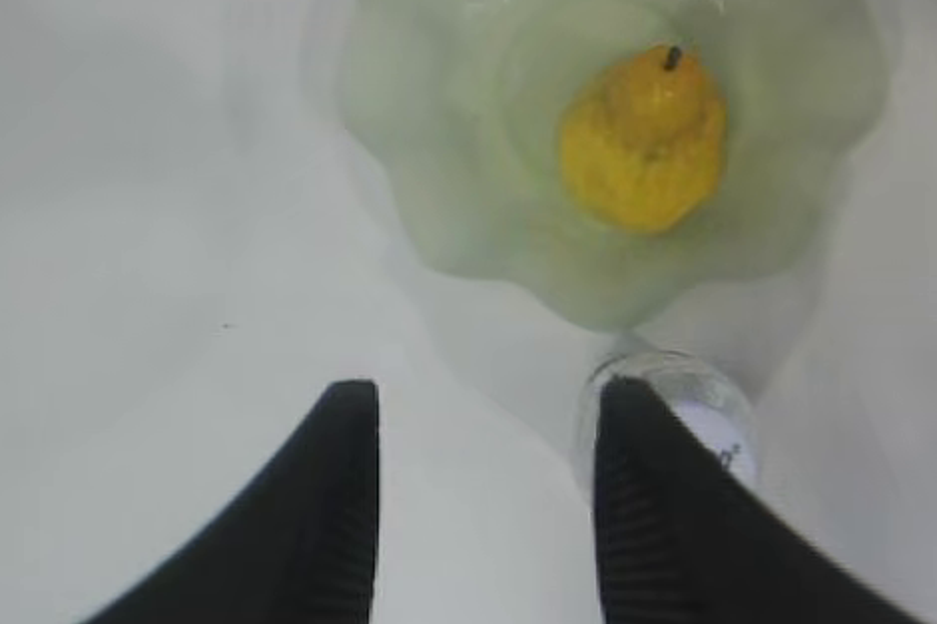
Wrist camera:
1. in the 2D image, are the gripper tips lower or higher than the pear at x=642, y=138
Lower.
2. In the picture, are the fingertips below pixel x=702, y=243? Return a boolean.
True.
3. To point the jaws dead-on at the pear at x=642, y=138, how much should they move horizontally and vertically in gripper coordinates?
0.062 m to the right / 0.040 m down.
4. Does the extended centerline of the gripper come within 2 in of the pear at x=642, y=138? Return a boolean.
False
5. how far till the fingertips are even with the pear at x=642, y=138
About 0.250 m.
